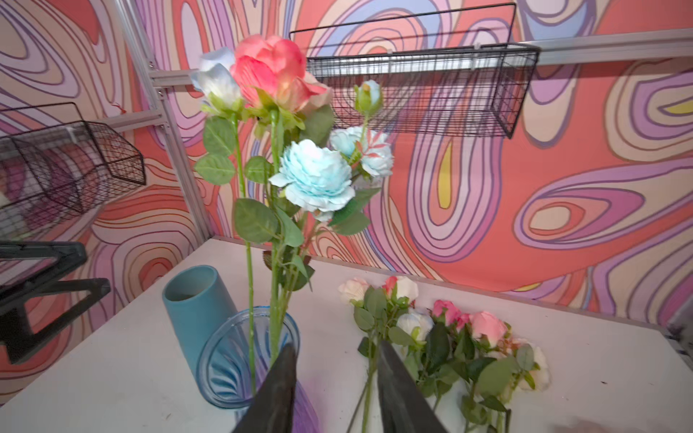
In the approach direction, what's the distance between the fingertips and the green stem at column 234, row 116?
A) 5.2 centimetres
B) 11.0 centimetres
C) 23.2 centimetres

C

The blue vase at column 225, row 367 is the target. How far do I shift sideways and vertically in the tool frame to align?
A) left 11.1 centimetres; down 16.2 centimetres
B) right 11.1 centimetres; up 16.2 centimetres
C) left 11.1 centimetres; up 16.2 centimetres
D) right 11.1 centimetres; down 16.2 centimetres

A

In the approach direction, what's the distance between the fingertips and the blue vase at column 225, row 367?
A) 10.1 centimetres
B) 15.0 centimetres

A

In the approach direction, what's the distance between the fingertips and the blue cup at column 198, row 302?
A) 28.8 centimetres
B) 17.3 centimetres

B

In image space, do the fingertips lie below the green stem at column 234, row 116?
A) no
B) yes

B

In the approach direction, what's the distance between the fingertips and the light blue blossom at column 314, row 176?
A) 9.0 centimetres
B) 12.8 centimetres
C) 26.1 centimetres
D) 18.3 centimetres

B

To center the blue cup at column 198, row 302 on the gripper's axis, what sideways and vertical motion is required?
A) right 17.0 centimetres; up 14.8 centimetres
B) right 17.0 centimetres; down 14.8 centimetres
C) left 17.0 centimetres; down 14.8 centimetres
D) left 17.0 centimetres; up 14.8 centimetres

C

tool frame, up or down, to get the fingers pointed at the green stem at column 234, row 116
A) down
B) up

B

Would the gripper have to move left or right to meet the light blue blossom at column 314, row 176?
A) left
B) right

A

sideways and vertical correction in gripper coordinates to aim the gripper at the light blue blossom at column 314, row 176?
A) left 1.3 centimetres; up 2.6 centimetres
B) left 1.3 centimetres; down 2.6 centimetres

A

